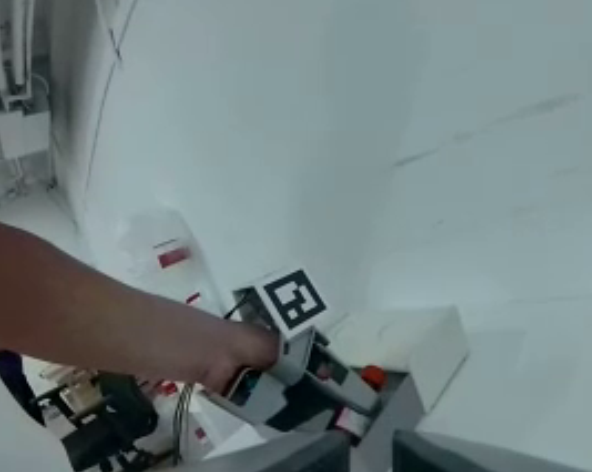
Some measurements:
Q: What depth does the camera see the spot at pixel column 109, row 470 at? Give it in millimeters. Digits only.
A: 1373
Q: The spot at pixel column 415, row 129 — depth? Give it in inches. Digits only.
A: 20.9
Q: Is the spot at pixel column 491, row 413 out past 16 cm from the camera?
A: yes
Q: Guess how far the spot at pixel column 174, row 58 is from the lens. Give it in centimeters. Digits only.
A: 104.8
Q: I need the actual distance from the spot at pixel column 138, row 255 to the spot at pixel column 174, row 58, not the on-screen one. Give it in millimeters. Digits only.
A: 695
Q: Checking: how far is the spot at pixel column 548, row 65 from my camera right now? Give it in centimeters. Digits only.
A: 34.8
